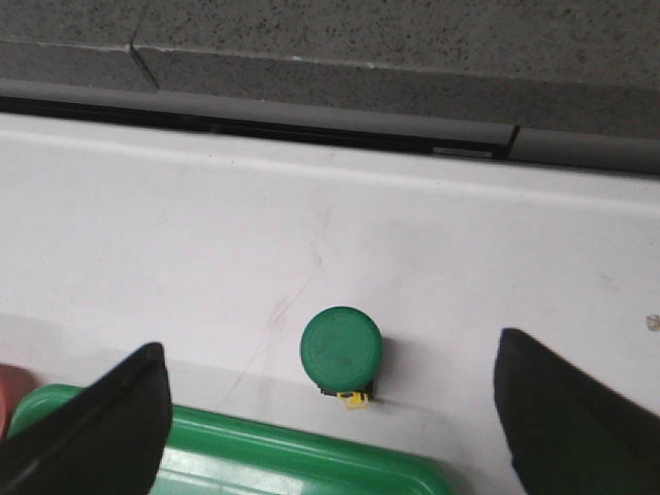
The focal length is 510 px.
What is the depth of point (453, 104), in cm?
27.4
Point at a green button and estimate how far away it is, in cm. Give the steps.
Location: (342, 340)
Edges: (341, 307), (341, 391)
Apparent size = 391 - 307 = 84 px
Actual size: about 3.7 cm
Depth = focal length * actual size / apparent size = 510 * 3.7 / 84 = 22.5 cm
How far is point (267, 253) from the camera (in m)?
0.334
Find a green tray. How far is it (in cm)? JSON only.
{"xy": [217, 454], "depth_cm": 28.5}
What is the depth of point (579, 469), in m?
0.081
